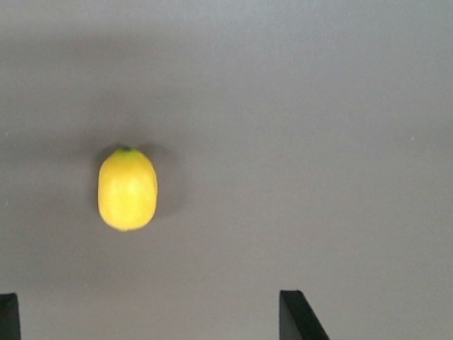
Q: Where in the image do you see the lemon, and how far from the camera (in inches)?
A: [128, 189], 16.9 in
